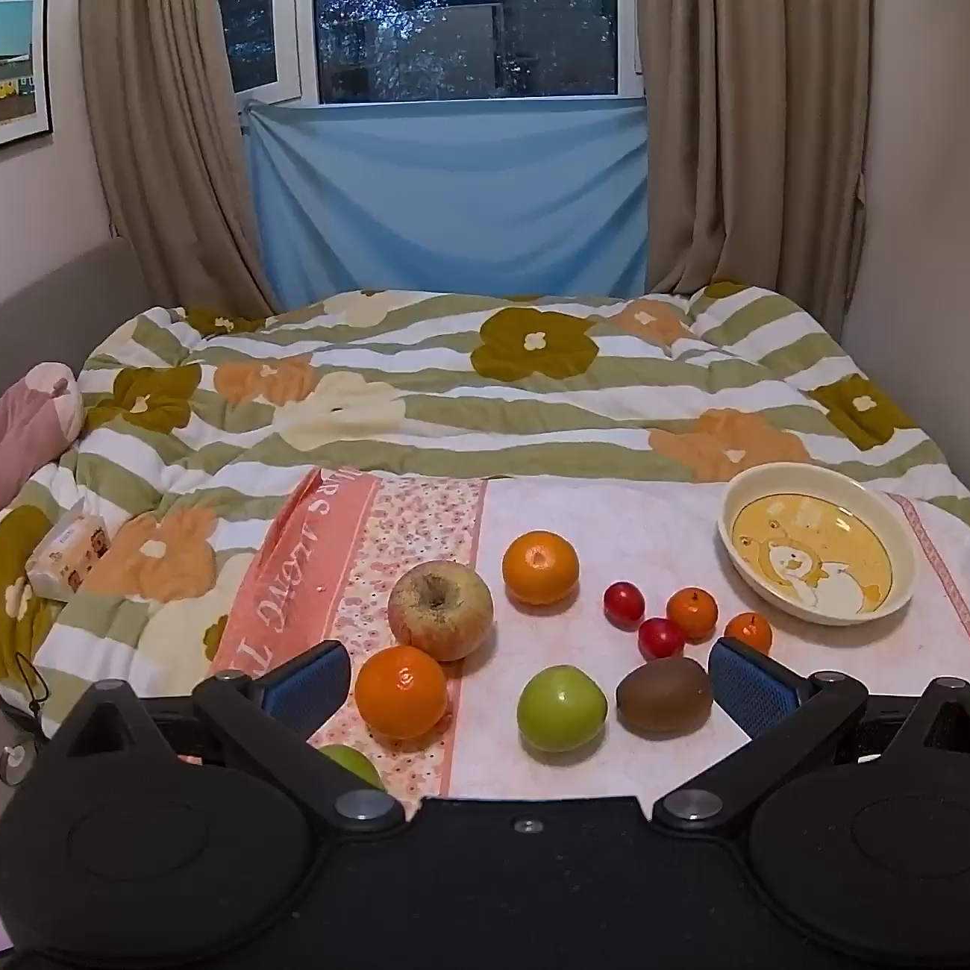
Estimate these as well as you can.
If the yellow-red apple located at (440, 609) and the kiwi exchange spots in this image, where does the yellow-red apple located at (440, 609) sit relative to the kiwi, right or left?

right

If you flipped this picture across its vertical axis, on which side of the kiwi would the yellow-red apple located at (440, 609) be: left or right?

right

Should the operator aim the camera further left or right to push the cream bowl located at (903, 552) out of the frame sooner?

left

